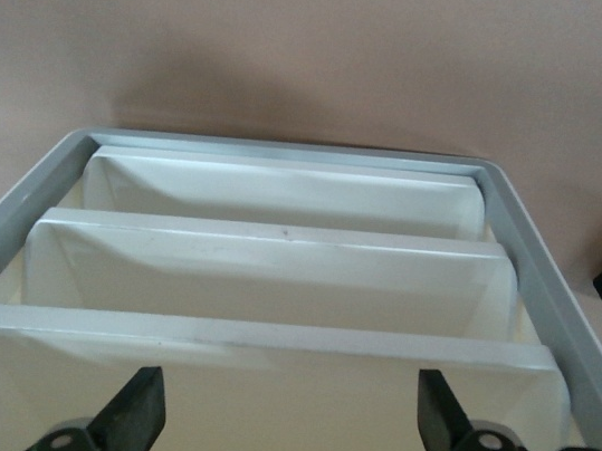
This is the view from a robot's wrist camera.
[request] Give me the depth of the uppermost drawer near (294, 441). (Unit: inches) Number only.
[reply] 8.6
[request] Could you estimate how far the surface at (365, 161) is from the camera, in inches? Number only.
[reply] 11.2
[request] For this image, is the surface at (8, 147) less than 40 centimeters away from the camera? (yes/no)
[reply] Yes
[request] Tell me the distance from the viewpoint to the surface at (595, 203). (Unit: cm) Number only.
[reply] 30.0
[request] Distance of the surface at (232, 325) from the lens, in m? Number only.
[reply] 0.182
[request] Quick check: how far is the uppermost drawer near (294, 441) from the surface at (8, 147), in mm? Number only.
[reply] 290
